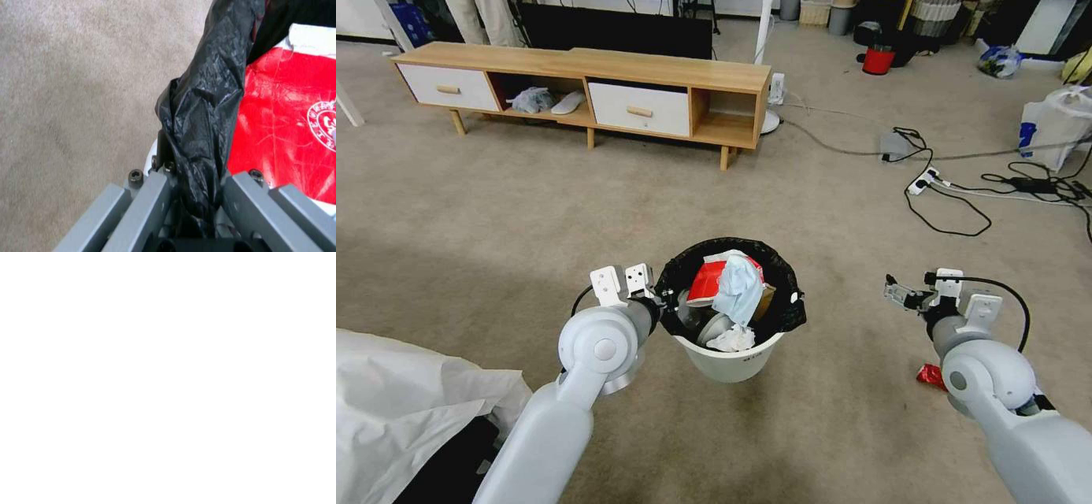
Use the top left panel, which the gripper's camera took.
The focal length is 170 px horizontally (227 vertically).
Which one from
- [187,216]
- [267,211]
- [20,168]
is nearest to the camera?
[267,211]

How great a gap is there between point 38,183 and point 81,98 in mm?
181

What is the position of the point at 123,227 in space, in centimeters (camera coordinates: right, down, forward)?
(-1.6, 2.8, 6.2)

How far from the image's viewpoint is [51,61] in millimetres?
455

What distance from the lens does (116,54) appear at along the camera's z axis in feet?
1.77

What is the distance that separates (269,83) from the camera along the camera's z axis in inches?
5.47

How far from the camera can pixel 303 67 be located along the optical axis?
12.9cm

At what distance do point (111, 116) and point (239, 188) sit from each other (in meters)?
0.45

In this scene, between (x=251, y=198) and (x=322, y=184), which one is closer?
(x=251, y=198)

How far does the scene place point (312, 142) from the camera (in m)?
0.12

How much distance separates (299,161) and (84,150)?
43.3 cm

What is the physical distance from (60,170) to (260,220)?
44.0 cm

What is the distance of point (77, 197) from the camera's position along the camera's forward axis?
396 mm

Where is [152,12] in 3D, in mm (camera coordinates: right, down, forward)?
(-59, -330, 660)

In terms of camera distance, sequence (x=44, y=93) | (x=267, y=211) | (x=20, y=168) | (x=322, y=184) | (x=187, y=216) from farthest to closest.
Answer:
(x=44, y=93) > (x=20, y=168) > (x=322, y=184) > (x=187, y=216) > (x=267, y=211)

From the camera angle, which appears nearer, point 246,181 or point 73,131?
point 246,181

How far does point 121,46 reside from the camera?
556mm

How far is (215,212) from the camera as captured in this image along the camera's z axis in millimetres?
91

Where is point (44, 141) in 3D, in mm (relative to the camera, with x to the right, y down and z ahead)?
(-290, 29, 398)

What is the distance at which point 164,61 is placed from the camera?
24.08 inches

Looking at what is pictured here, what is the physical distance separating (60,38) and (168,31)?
0.37 meters

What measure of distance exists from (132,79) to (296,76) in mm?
465

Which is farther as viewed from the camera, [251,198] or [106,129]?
[106,129]
